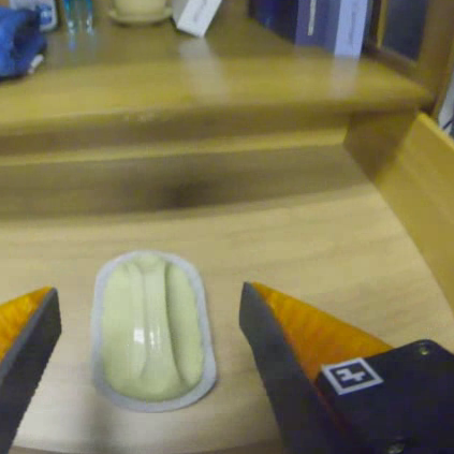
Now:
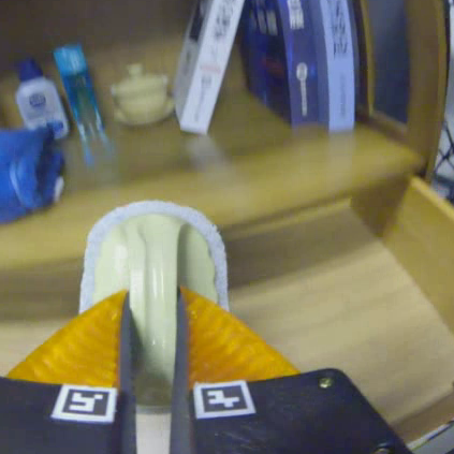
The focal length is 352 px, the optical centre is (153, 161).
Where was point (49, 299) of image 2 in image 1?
[4, 195]
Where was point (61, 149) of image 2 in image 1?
[45, 36]
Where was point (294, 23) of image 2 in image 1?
out of view
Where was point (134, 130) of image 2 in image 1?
[126, 27]
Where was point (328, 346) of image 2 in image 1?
[315, 285]
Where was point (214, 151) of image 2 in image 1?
[207, 54]
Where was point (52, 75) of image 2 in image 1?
out of view
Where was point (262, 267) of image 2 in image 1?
[247, 187]
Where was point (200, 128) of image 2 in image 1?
[196, 30]
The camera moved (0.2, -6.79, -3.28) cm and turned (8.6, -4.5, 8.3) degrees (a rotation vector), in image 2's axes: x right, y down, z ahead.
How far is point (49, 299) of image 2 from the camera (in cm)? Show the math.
In image 1: (4, 195)
Lens distortion: too large to triangulate
Estimated depth ≈ 35.1 cm
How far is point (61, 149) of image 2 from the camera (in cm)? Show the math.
In image 1: (45, 36)
Lens distortion: too large to triangulate
Estimated depth ≈ 46.0 cm
